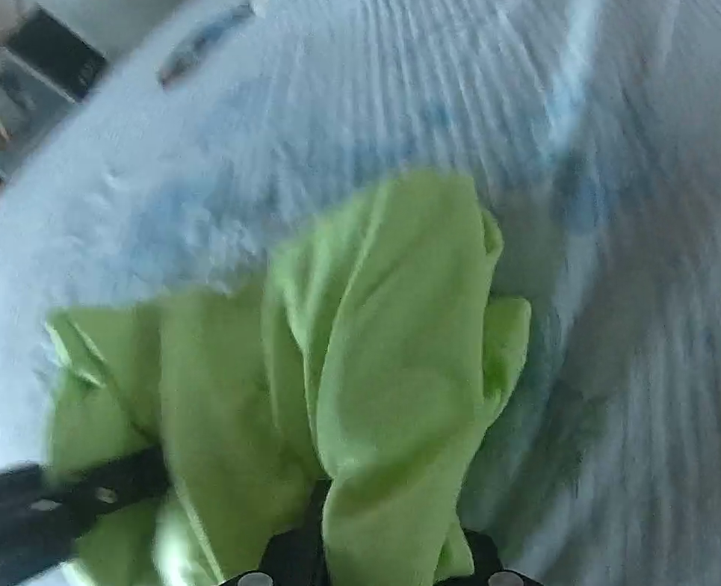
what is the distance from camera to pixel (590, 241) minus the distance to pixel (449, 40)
-0.096 meters

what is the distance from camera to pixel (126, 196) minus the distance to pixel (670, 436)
0.258 meters

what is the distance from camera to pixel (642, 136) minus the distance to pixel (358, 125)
-0.086 meters

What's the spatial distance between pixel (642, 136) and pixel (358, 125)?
0.160 meters

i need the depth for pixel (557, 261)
0.177 meters

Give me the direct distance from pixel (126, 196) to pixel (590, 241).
0.384 meters

